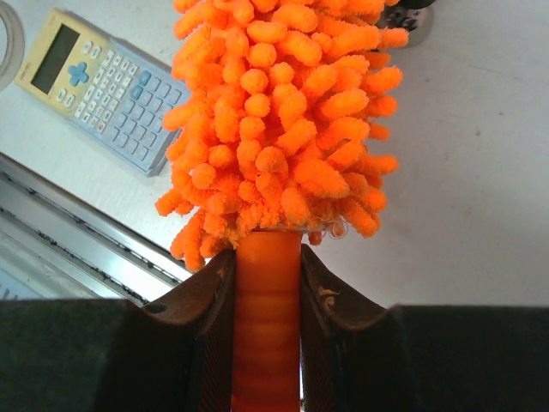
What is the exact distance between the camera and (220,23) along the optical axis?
0.120m

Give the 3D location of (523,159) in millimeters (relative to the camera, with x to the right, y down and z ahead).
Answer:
(171, -35, 231)

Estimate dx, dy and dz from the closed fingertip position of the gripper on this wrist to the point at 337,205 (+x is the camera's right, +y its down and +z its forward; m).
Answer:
(0.025, -0.019, -0.025)

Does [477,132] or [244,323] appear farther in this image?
[477,132]

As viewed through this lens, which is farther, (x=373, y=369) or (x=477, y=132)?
(x=477, y=132)

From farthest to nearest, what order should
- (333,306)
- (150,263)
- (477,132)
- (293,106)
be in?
(150,263) → (477,132) → (293,106) → (333,306)

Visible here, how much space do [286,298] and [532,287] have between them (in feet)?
0.675

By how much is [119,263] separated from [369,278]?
20.6 centimetres

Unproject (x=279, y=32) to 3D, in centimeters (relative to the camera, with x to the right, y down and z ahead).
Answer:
(0.2, -5.8, 11.1)

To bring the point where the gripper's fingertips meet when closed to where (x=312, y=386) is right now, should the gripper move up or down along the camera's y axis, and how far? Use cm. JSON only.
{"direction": "down", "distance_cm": 2.6}

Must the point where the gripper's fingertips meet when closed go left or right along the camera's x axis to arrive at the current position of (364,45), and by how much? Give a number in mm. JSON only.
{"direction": "right", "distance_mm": 33}

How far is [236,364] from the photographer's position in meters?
0.111

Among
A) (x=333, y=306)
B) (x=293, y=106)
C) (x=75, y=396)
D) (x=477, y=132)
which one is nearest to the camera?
(x=75, y=396)

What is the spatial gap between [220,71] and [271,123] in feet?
0.085

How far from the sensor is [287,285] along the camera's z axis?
0.115m

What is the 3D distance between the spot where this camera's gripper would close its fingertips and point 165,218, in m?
0.159

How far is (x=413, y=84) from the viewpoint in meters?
0.247

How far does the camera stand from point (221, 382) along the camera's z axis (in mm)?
86

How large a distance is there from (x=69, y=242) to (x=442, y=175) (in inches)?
12.31

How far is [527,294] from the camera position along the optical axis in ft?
0.746

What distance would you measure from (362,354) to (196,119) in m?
0.089

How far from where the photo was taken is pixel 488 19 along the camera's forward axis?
23.8cm

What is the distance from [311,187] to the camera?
0.110m

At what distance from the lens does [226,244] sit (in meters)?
0.124

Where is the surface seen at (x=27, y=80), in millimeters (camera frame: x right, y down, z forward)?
(-218, -115, 298)

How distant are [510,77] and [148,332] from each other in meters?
0.284

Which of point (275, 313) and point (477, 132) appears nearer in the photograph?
point (275, 313)
